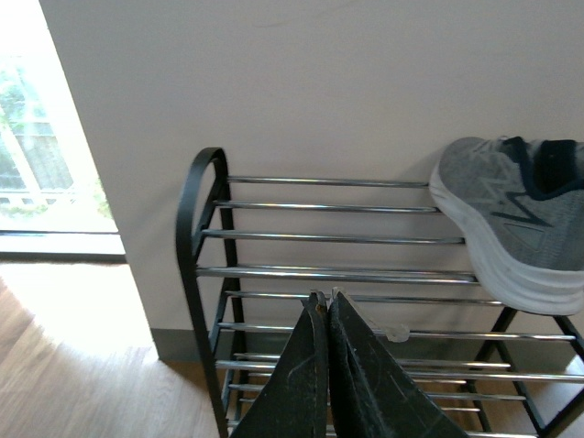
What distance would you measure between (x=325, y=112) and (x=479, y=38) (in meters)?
0.180

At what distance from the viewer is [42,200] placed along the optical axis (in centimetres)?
120.5

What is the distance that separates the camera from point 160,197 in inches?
20.79

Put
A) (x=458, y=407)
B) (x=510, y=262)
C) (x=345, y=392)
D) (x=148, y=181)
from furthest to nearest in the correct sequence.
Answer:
(x=458, y=407)
(x=148, y=181)
(x=510, y=262)
(x=345, y=392)

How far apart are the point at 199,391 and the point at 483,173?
0.689 m

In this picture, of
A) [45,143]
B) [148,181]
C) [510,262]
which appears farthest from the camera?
[45,143]

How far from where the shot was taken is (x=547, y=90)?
1.375 ft

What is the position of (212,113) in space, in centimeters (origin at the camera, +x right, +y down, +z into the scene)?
(-9.9, -13.2, 45.6)

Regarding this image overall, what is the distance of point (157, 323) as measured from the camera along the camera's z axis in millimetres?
694

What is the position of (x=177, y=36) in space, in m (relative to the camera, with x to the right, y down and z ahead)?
(-0.128, -0.203, 0.407)

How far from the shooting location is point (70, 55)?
42.3 centimetres

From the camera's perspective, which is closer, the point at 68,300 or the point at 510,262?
the point at 510,262

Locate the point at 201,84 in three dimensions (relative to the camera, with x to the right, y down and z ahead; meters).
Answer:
(-0.108, -0.160, 0.437)

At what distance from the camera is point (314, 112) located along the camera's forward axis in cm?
44.5

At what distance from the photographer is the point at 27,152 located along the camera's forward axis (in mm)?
1118

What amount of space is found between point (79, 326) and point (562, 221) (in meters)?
1.020

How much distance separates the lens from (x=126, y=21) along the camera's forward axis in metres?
0.400

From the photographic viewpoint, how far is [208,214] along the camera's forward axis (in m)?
0.394

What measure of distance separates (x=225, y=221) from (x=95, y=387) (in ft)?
1.867

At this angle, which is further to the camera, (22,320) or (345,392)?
(22,320)

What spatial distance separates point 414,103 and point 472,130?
83mm

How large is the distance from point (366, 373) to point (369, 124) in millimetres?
416

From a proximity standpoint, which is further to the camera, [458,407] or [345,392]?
[458,407]
